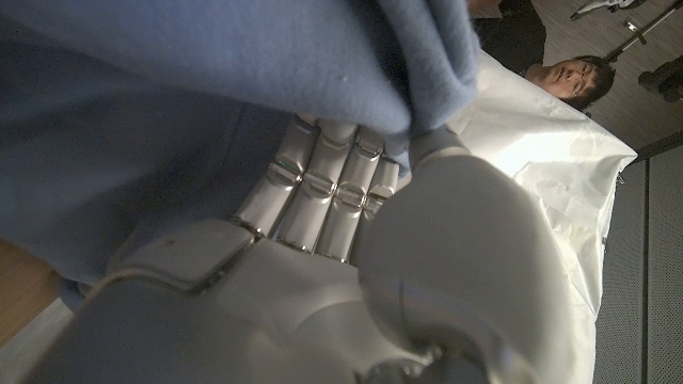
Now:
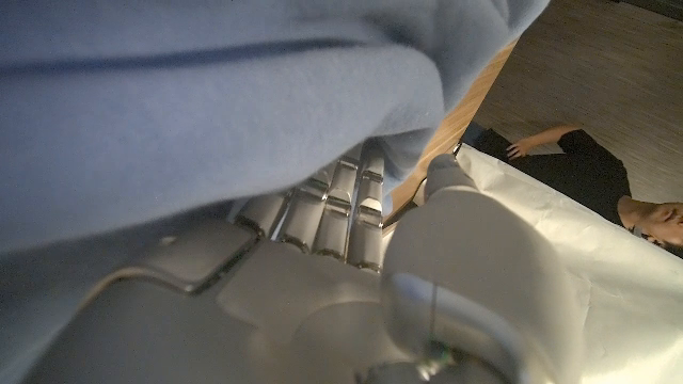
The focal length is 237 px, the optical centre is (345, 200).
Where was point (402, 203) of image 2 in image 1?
hidden
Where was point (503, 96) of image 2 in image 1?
out of view
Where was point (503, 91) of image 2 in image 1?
out of view
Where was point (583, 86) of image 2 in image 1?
out of view
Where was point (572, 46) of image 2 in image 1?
out of view
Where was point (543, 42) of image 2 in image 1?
out of view
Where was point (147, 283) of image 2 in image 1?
on the gripper
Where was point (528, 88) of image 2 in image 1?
out of view
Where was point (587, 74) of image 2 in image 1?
out of view
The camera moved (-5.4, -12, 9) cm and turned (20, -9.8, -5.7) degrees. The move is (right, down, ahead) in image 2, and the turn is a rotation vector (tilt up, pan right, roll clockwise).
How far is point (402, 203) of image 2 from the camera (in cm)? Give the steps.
Same point in image 1: hidden, so can't triangulate
Estimated depth ≈ 57.7 cm
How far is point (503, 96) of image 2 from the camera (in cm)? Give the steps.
Same point in image 1: out of view, so can't triangulate
Estimated depth ≈ 136.6 cm
